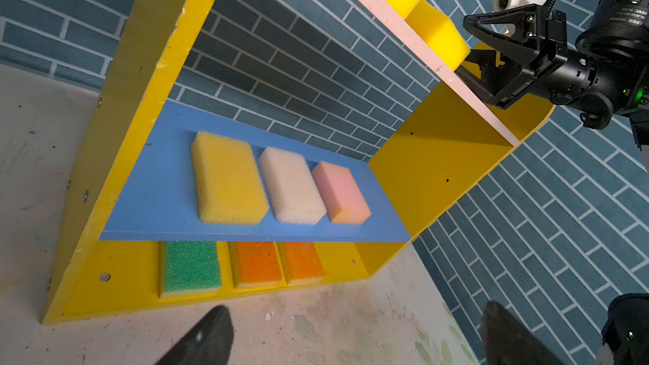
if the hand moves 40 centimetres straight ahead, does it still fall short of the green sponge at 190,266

no

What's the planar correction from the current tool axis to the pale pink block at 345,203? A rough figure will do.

left 1 centimetre, down 19 centimetres

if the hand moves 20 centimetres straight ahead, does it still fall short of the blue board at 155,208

no

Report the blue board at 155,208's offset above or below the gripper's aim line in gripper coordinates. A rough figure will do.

down 9 centimetres

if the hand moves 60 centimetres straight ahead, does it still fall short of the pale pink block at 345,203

no

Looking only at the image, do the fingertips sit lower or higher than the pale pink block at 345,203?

lower

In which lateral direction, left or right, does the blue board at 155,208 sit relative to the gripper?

left

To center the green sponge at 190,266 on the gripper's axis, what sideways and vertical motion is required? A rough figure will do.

left 21 centimetres; down 21 centimetres

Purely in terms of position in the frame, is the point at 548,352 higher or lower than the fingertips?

lower

